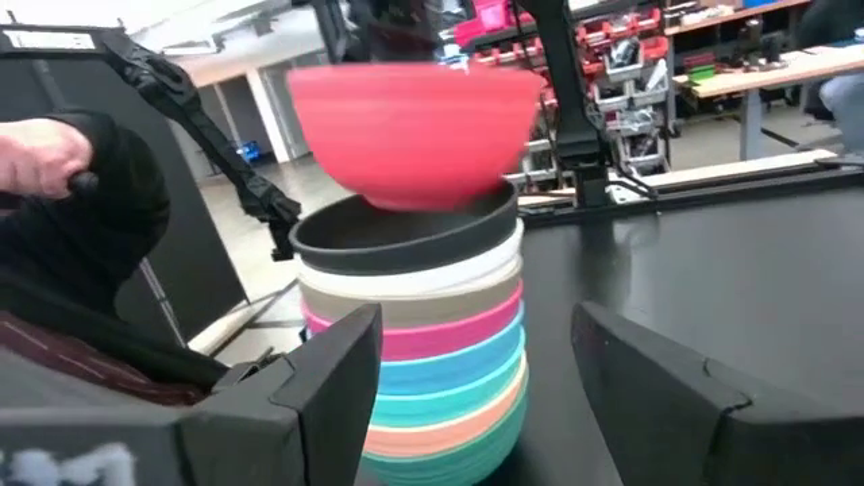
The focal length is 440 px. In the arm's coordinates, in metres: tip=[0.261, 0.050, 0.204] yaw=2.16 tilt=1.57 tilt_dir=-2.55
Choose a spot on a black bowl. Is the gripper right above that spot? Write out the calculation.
Black bowl: at (355, 238)
Going straight down, the gripper lands: below the image
Offset right in the image ≈ -0.079 m
Offset up in the image ≈ 0.201 m
Image right, in the arm's axes = (cos(yaw), sin(yaw)) = (cos(2.16), sin(2.16)) = (-0.556, 0.831)
Image up, in the arm's axes = (-sin(yaw), cos(yaw)) = (-0.831, -0.556)
Move = offset right × image right + offset up × image up = -0.079 × (-0.556, 0.831) + 0.201 × (-0.831, -0.556) = (-0.123, -0.177) m
Target = tip + move = (0.261, 0.050) + (-0.123, -0.177) = (0.138, -0.127) m
Length of the move = √((-0.123)² + (-0.177)²) = 0.216 m
Lined up (within 0.02 m)? 0.216 ≥ 0.02, so no
